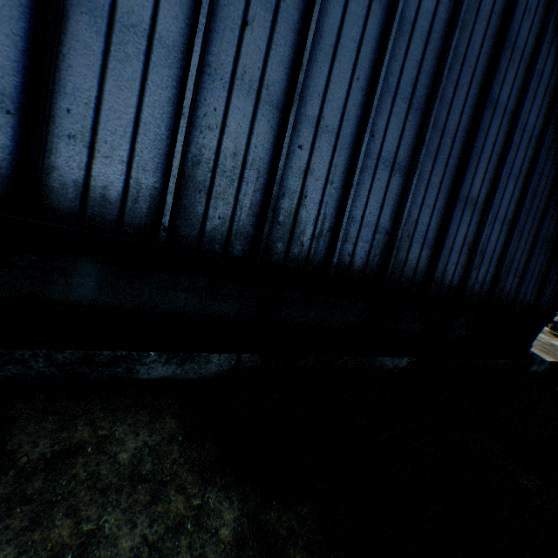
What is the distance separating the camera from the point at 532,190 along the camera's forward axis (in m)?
7.75

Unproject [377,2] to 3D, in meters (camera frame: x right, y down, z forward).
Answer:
(1.58, -4.45, 4.48)

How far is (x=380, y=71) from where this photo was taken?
468 centimetres

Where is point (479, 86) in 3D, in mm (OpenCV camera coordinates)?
(4258, -4091, 5938)

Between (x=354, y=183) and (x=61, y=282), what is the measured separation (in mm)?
4617

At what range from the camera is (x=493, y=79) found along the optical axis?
5910mm

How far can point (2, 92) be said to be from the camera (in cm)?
284

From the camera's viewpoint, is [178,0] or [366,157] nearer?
[178,0]

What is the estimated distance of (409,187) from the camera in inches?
219

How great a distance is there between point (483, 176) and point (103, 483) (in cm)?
895

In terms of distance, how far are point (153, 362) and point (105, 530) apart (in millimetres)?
1867

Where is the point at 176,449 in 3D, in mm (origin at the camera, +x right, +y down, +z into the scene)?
(-1296, 2156, 3529)

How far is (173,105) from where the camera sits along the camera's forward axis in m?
3.53

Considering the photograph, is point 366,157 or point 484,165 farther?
point 484,165

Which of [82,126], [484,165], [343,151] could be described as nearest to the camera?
[82,126]

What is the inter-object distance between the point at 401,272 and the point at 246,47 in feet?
16.0

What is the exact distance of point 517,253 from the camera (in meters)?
8.10

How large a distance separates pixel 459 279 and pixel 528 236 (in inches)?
128

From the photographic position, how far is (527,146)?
7203mm

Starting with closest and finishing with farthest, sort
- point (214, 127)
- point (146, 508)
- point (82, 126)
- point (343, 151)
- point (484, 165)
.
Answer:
point (146, 508)
point (82, 126)
point (214, 127)
point (343, 151)
point (484, 165)

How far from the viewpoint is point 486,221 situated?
689cm

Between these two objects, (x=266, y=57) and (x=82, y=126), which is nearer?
(x=82, y=126)

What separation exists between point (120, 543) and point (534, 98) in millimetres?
11282
